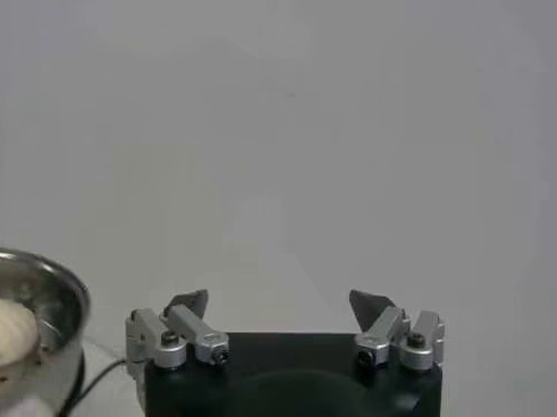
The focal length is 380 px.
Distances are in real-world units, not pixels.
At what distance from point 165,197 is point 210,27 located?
9.22 inches

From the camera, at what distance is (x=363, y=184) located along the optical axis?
16.02 inches

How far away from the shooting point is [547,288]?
0.342 metres

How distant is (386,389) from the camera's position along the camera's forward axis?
5.26 inches

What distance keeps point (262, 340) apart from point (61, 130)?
609mm

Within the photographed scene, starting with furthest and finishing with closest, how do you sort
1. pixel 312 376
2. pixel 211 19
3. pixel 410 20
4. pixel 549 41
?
pixel 211 19
pixel 410 20
pixel 549 41
pixel 312 376

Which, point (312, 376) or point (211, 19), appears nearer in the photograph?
point (312, 376)

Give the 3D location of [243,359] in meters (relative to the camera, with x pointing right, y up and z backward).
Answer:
(-0.014, -0.061, -0.149)

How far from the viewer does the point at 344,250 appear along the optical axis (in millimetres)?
424

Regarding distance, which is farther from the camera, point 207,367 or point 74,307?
point 74,307

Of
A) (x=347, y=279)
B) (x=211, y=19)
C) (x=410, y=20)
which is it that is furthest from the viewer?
(x=211, y=19)

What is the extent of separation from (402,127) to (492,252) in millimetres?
146

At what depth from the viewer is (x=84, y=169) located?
1.971 feet

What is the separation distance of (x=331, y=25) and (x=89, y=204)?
459 millimetres

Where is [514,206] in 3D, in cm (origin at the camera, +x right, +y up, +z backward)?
(21.3, 0.1, -34.7)

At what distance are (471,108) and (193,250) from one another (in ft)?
1.216

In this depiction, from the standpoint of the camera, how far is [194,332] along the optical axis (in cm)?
15.3

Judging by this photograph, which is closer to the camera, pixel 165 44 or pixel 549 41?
pixel 549 41

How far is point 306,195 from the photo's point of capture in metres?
0.437

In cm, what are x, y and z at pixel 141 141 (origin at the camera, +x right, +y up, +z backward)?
(-20.2, 9.9, -54.3)

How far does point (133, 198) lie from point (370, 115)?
36.4 centimetres

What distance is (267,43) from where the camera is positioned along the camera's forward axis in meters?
0.442

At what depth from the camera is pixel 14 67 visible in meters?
0.659
